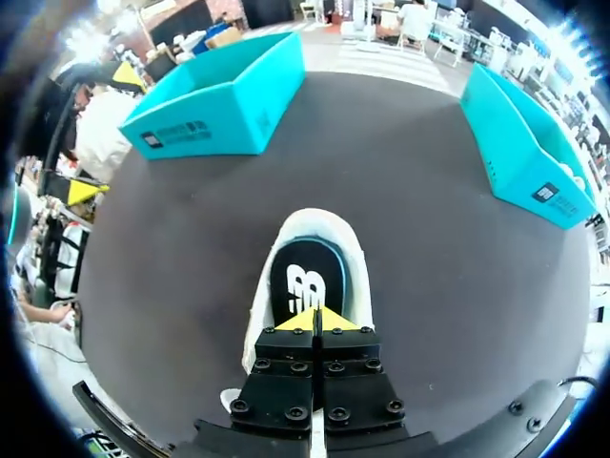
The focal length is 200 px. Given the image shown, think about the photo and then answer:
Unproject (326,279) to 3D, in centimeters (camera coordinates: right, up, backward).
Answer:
(0.6, -3.1, -13.9)

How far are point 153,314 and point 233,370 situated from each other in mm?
168

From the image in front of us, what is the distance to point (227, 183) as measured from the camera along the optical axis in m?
0.291

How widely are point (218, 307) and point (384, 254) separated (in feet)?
0.729

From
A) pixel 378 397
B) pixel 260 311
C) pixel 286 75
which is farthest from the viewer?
pixel 286 75

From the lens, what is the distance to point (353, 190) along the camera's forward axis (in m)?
0.268

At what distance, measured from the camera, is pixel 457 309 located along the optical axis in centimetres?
20.1

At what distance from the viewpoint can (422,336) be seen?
0.197 metres

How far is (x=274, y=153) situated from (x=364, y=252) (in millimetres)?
210

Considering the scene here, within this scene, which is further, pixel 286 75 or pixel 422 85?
pixel 422 85

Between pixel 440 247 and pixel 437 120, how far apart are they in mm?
279

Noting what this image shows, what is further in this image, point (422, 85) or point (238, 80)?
point (422, 85)

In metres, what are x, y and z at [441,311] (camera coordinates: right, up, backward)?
(0.154, -0.096, -0.204)

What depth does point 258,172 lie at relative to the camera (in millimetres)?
293

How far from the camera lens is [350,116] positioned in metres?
0.323

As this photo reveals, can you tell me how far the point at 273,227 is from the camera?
258 mm

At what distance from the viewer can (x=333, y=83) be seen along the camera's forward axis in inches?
14.69

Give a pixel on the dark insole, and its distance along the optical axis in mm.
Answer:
[305, 281], 143 mm
